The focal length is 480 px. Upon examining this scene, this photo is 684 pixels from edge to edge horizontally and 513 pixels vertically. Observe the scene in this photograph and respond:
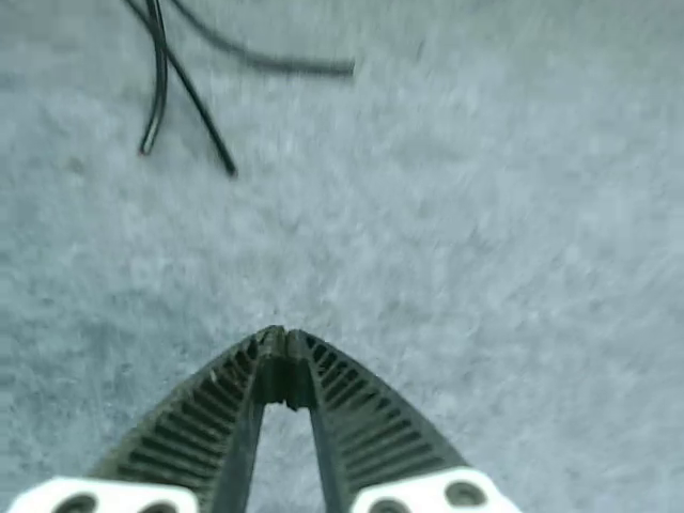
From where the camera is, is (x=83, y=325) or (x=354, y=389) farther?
(x=83, y=325)

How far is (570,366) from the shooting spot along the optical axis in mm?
195

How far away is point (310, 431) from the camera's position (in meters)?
0.17

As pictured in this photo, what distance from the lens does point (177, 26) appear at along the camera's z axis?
219 millimetres

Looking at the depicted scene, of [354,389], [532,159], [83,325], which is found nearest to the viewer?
[354,389]

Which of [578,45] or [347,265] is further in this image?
[578,45]

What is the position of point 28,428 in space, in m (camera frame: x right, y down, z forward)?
(-0.099, 0.057, 0.157)

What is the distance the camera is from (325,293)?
18.8 cm

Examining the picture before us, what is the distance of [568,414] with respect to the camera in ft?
0.62

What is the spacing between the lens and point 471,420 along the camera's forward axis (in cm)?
18.2

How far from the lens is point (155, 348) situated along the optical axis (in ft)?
0.56

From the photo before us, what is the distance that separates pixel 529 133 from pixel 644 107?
7.1 centimetres

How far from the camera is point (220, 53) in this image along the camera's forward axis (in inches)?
8.55

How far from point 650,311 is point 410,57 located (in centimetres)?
15.7

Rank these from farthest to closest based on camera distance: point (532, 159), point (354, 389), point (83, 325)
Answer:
point (532, 159) → point (83, 325) → point (354, 389)

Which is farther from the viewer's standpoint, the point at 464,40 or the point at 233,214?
the point at 464,40

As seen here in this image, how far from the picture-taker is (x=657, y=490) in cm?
18.5

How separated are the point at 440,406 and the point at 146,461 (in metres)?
0.12

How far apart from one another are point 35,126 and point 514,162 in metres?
0.20

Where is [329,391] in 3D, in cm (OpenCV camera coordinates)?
(-0.1, 2.9, 10.0)

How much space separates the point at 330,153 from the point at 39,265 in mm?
119

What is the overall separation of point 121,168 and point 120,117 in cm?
2.4

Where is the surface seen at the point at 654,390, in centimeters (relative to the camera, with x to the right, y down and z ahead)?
(13.0, 5.7, 19.8)
